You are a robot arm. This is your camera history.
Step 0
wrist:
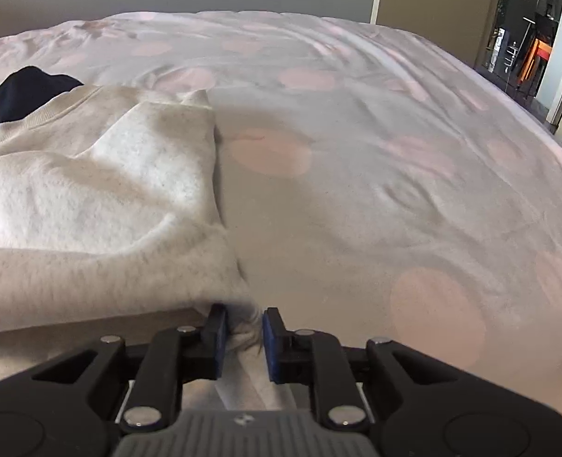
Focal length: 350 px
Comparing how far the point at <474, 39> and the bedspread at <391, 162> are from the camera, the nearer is the bedspread at <391, 162>.
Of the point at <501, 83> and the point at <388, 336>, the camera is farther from the point at <501, 83>.
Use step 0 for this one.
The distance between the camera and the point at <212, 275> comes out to 14.1 centimetres.
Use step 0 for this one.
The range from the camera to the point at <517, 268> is 23.2 centimetres.
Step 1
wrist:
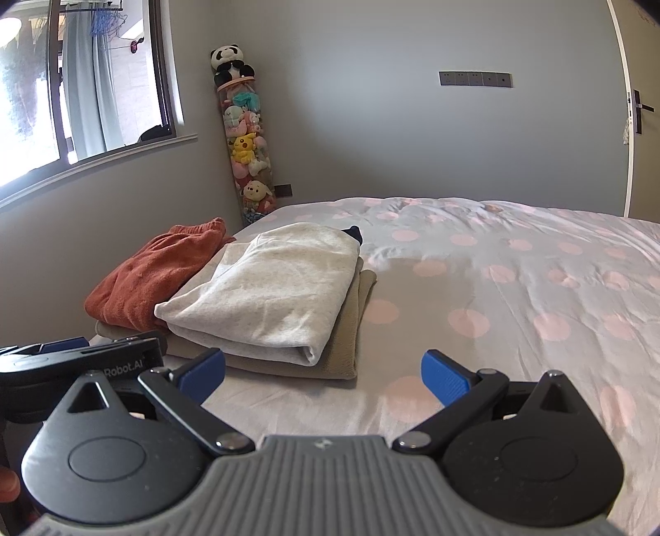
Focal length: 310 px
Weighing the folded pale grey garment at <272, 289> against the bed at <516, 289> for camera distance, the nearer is the folded pale grey garment.
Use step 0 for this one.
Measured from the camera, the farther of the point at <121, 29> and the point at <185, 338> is the point at <121, 29>.
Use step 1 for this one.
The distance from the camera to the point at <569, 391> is 6.8 centimetres.
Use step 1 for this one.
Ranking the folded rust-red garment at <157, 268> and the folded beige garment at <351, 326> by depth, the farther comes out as the folded rust-red garment.
